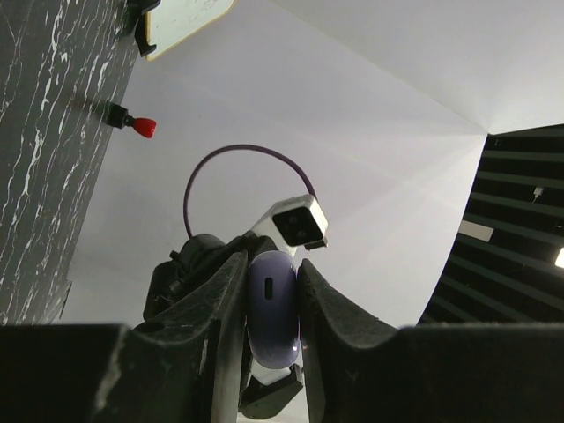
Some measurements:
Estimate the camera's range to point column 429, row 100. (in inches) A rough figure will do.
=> 36 in
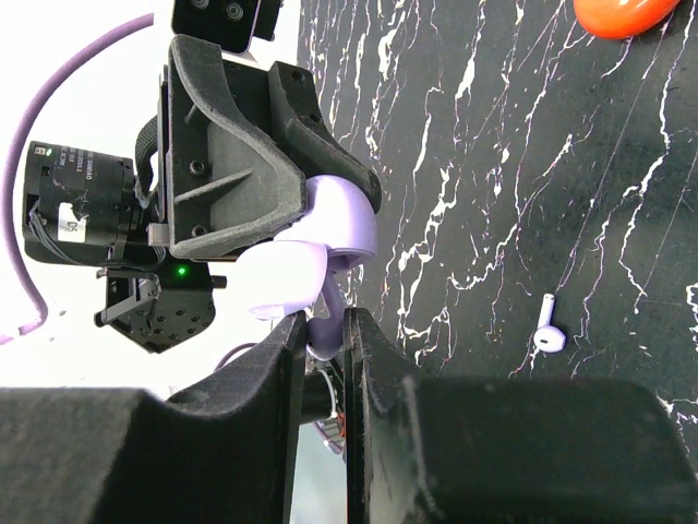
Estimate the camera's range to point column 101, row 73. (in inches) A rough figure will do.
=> 22 in
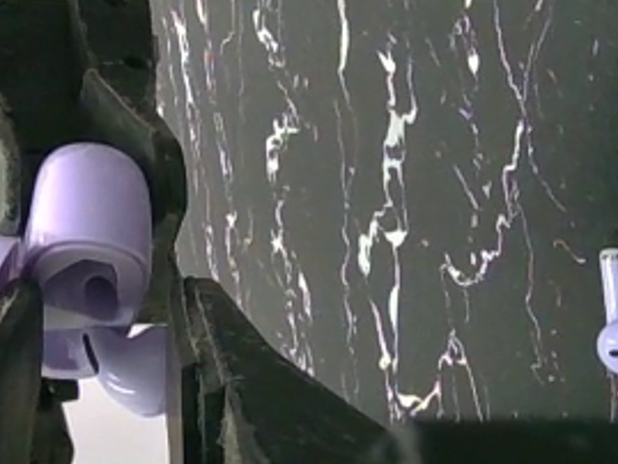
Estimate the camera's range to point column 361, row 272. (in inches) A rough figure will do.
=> 16 in
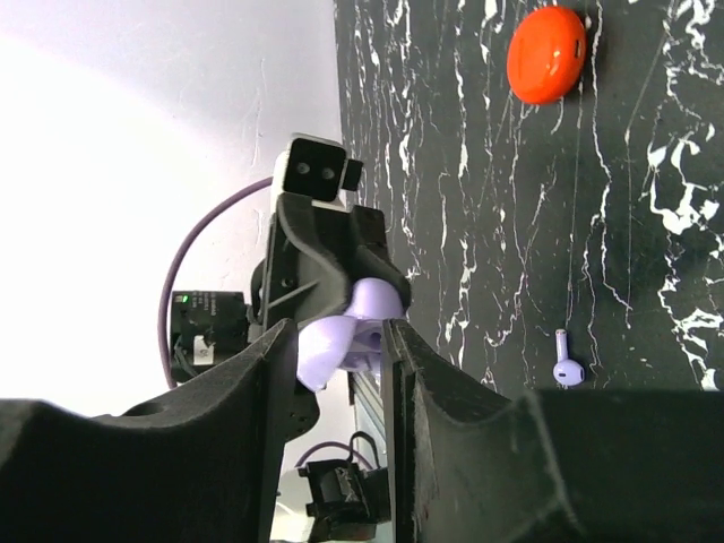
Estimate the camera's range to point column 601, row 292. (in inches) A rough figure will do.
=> 9 in
